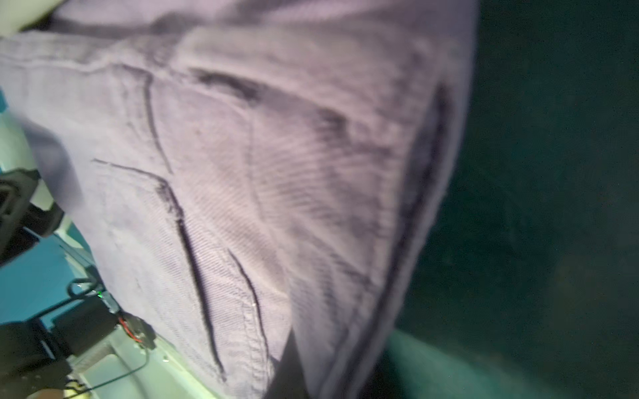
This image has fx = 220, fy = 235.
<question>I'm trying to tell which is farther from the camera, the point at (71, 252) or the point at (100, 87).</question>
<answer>The point at (71, 252) is more distant.</answer>
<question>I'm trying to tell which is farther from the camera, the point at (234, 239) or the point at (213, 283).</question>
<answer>The point at (213, 283) is more distant.</answer>
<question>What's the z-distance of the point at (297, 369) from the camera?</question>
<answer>2.4 inches, roughly.</answer>
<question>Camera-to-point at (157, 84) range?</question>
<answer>Looks like 2.7 inches.</answer>
